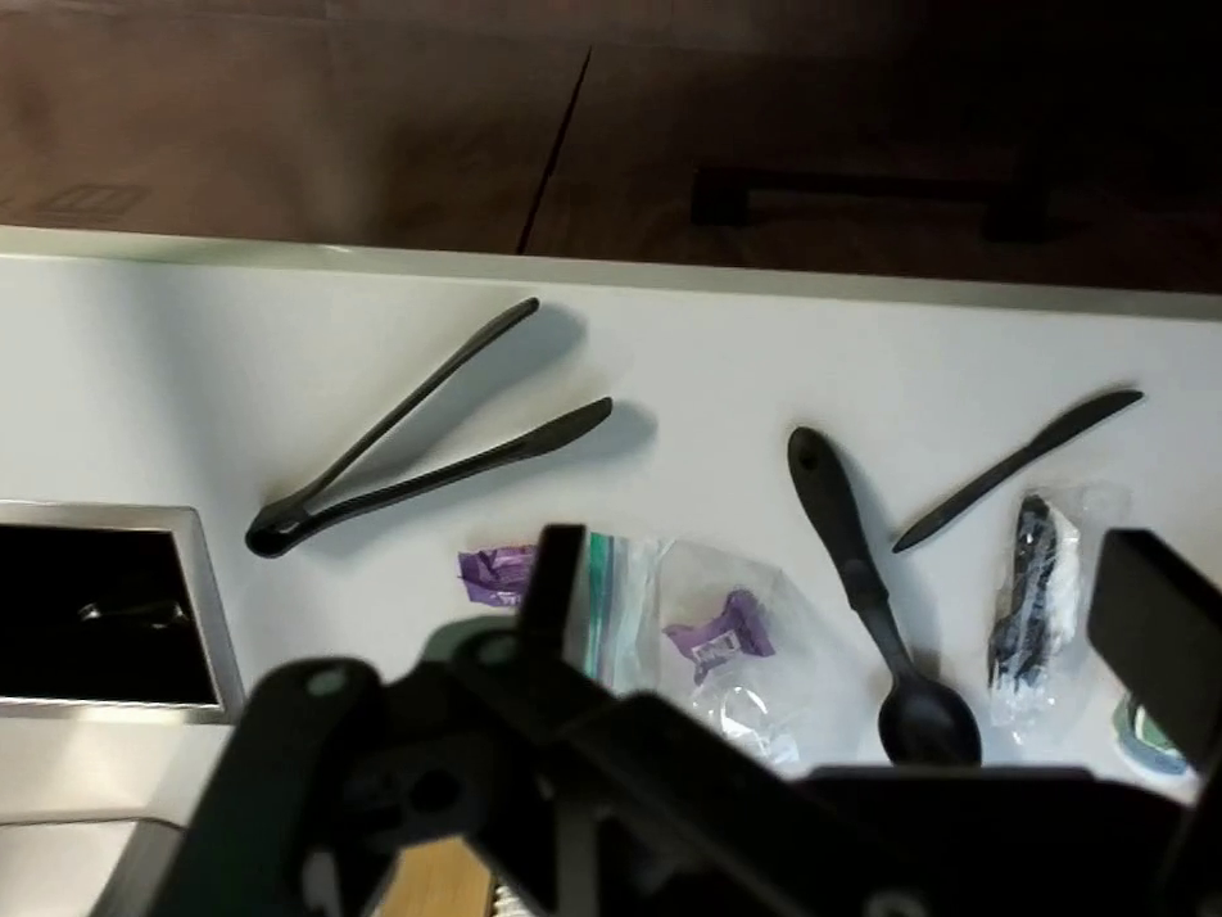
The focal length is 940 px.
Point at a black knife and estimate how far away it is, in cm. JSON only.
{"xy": [1110, 402], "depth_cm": 51.2}
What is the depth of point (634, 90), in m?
0.776
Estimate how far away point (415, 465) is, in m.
0.534
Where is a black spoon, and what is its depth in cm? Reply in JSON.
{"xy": [928, 727], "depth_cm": 62.5}
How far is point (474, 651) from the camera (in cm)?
11.4
